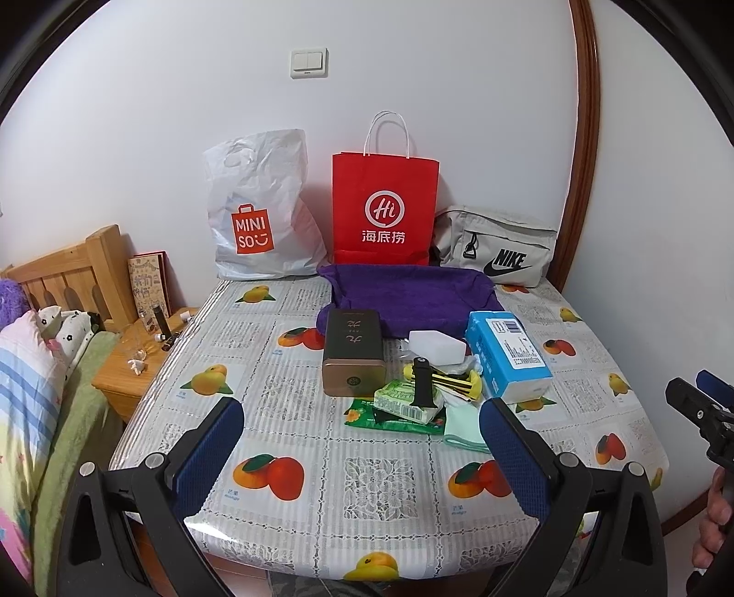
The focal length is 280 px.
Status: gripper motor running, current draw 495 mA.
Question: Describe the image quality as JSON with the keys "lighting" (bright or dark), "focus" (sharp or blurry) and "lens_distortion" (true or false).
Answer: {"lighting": "bright", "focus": "sharp", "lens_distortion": true}

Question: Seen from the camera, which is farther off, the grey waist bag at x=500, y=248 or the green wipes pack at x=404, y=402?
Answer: The grey waist bag.

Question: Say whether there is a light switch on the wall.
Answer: Yes, there is a white light switch on the wall.

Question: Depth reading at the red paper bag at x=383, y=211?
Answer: ~584 millimetres.

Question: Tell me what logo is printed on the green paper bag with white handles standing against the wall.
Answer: The paper bag with white handles is red, not green, and it has a round white "Hi" logo above Chinese characters.

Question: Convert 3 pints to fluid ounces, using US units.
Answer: Three US pints is 48 US fluid ounces.

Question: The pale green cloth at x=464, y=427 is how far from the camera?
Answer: ~307 millimetres.

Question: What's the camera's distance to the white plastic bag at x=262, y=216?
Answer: ~497 millimetres.

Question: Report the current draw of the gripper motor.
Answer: The gripper motor is drawing 495 mA.

